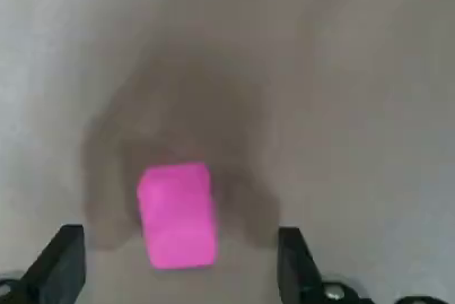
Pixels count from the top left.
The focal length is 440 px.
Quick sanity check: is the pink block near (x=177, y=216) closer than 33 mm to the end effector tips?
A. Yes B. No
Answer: A.
